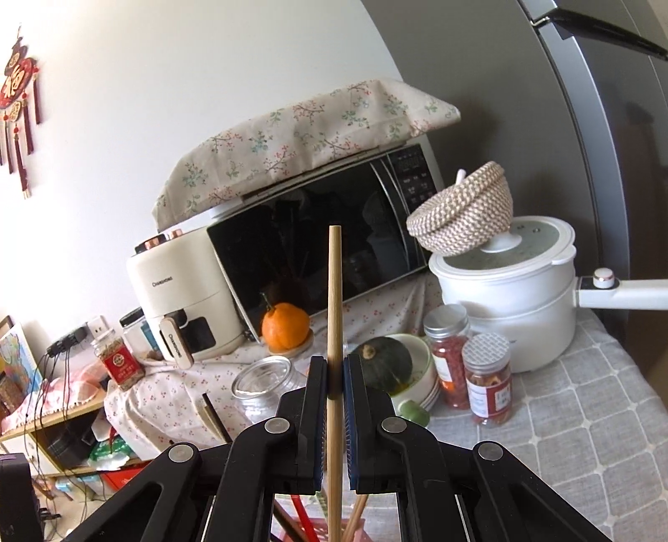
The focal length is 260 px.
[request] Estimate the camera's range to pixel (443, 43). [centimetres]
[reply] 53.6 centimetres.
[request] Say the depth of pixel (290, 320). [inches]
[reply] 18.8 inches.
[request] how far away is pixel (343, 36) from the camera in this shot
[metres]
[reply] 0.759 metres.
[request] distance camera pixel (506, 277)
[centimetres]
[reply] 33.1 centimetres.
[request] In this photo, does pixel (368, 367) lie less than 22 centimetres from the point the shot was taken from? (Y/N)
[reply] N.
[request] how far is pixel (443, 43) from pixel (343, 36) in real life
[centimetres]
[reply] 38.9 centimetres.
